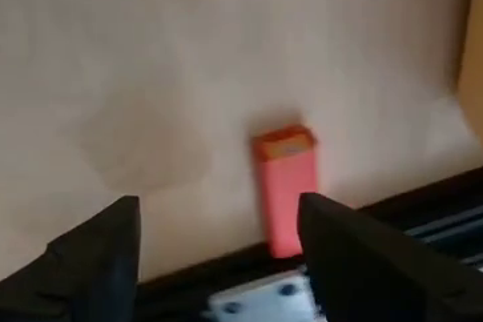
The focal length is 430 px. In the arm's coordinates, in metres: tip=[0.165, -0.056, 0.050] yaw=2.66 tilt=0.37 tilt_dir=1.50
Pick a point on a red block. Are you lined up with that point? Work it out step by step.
Red block: at (285, 147)
Spot straight below the gripper: (183, 79)
Gap right in the picture ~ 0.041 m
Gap up in the picture ~ -0.033 m
Picture right, in the arm's axes = (cos(yaw), sin(yaw)) = (cos(2.66), sin(2.66)) = (-0.886, 0.463)
Picture up, in the arm's axes = (-sin(yaw), cos(yaw)) = (-0.463, -0.886)
Move = gap right * picture right + gap up * picture up = 0.041 * (-0.886, 0.463) + (-0.033) * (-0.463, -0.886) = (-0.021, 0.048) m
Target = tip + move = (0.165, -0.056) + (-0.021, 0.048) = (0.144, -0.008) m
Length of the move = sqrt((-0.021)**2 + 0.048**2) = 0.052 m
Lined up (within 0.02 m)? 0.052 >= 0.02, so no
